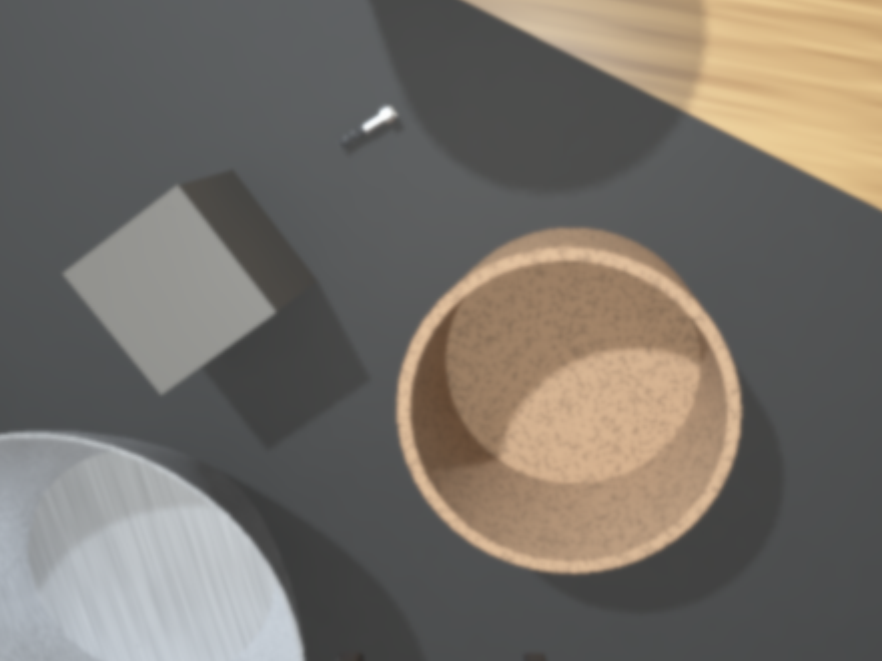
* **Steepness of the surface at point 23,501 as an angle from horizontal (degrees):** 62
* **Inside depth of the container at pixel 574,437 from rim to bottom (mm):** 48
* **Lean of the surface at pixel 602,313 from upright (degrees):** 90
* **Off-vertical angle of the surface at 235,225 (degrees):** 0
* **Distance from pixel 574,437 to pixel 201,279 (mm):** 123
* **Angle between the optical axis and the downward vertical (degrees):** 17
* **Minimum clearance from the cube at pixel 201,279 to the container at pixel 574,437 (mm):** 39
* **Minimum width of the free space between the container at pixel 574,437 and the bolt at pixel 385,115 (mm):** 49
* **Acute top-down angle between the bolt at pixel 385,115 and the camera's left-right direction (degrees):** 32
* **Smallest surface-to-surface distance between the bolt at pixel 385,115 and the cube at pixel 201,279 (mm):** 32
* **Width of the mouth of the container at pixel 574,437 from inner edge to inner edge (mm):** 85
